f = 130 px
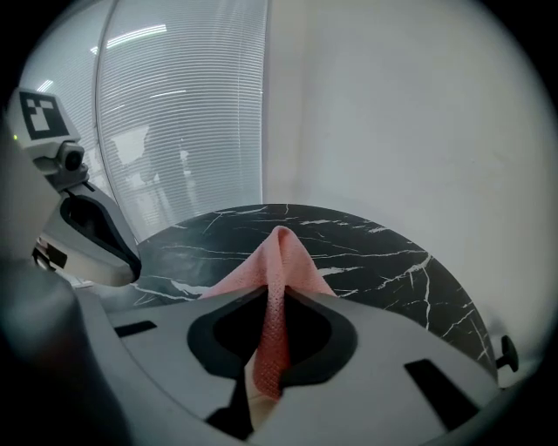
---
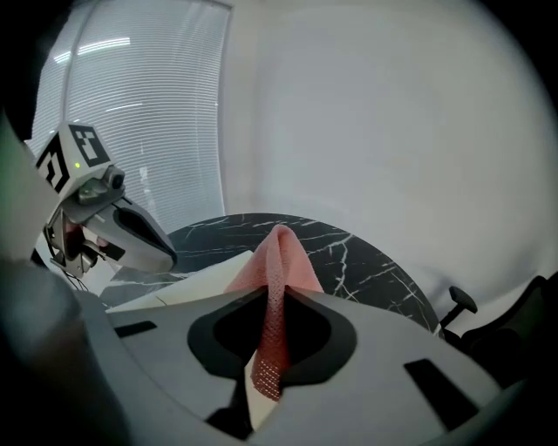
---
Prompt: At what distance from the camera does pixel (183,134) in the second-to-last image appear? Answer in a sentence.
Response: Pixel (183,134) in the second-to-last image sits about 61.0 centimetres away.

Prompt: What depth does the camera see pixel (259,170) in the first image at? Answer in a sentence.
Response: The depth is 96.4 centimetres.

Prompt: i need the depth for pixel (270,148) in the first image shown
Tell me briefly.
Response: Somewhere near 90.1 centimetres.

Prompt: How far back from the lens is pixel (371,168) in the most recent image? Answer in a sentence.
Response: The camera is 51.6 centimetres from pixel (371,168) in the most recent image.

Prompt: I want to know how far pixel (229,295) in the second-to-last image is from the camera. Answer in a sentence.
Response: I'd estimate 8.4 centimetres.

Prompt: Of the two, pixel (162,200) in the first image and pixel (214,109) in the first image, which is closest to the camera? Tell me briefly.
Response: Closer: pixel (214,109) in the first image

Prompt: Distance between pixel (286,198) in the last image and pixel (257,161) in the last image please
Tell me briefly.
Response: About 42.7 centimetres, straight-line.

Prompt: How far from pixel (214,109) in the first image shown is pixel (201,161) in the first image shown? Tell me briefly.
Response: Straight line: 34.4 centimetres.

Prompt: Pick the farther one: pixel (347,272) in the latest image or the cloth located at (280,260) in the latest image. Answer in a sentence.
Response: It would be pixel (347,272) in the latest image.

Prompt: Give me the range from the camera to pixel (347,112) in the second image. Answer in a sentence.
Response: It's about 48.9 centimetres away.

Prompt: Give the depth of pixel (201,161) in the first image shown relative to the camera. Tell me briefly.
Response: 74.7 centimetres, roughly.

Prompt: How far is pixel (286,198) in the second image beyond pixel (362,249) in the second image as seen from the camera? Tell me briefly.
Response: 58.8 centimetres farther.

